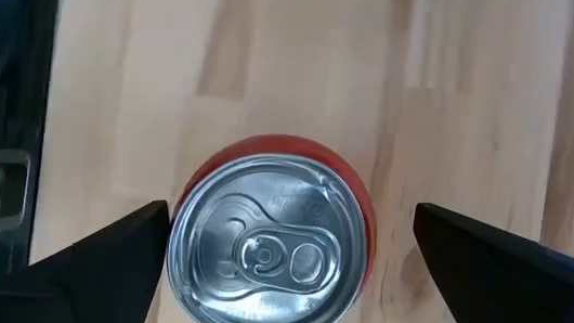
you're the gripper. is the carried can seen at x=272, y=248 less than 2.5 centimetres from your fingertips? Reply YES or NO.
YES.
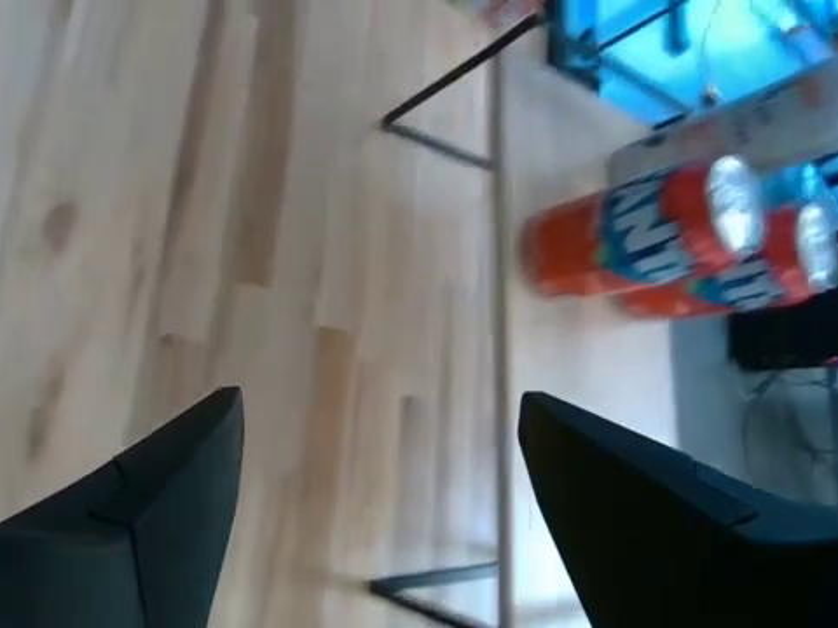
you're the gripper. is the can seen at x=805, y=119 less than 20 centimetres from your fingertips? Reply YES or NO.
NO.
